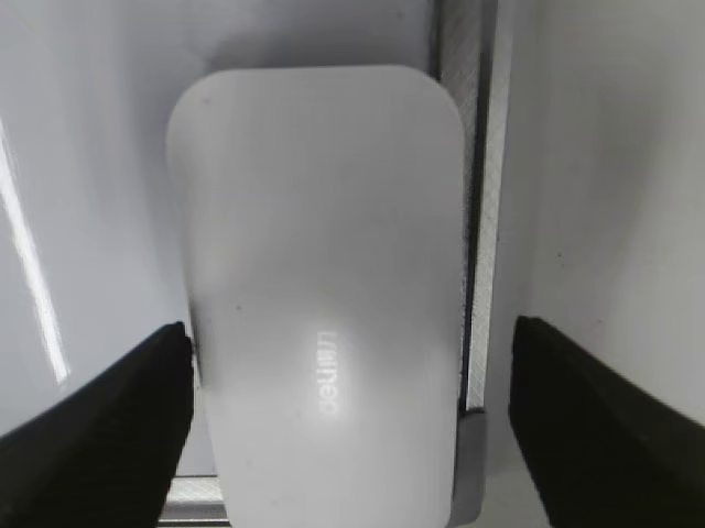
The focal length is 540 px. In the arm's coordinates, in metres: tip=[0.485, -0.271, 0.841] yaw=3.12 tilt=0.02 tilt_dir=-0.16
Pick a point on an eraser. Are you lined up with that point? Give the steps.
Eraser: pixel (350, 331)
Spot straight below the gripper: (349, 350)
Gap right in the image: about 0.000 m
Gap up in the image: about 0.005 m
Image right, in the arm's axes = (cos(yaw), sin(yaw)) = (cos(3.12), sin(3.12)) = (-1.000, 0.022)
Image up, in the arm's axes = (-sin(yaw), cos(yaw)) = (-0.022, -1.000)
Move = gap right * image right + gap up * image up = 0.000 * (-1.000, 0.022) + 0.005 * (-0.022, -1.000) = (0.000, -0.005) m
Goal = tip + move = (0.485, -0.271) + (0.000, -0.005) = (0.485, -0.276) m
Length of the move = sqrt(0.000^2 + (-0.005)^2) = 0.005 m
Lined up (within 0.02 m)? 0.005 < 0.02, so yes
